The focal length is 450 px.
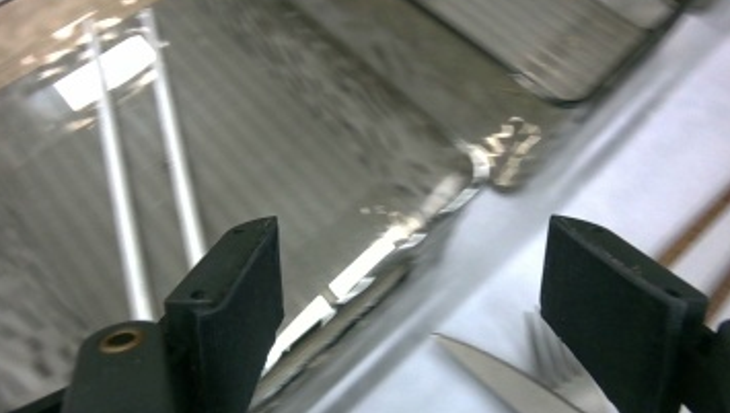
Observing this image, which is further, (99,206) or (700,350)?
(99,206)

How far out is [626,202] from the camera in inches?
8.76

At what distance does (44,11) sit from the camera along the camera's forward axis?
0.267 meters

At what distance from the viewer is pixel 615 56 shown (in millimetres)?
259

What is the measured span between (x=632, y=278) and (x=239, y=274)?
66 mm

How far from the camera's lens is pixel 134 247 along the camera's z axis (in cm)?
21.6

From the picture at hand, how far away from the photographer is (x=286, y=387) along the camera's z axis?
0.171 meters

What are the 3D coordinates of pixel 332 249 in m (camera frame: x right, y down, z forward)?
(-0.015, 0.021, 0.214)

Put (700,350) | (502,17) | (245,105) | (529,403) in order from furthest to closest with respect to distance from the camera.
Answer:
(502,17)
(245,105)
(529,403)
(700,350)

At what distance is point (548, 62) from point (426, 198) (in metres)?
0.115

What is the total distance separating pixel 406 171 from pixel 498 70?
7.9 cm

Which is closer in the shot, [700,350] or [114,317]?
[700,350]

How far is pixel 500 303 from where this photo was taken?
0.204 m

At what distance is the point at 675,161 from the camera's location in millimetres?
231

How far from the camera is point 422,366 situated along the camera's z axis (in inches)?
7.61

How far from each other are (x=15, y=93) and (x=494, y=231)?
0.903 ft

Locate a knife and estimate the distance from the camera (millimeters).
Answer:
(519,391), 180 millimeters

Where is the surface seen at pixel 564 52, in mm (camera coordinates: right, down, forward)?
(118, -91, 261)
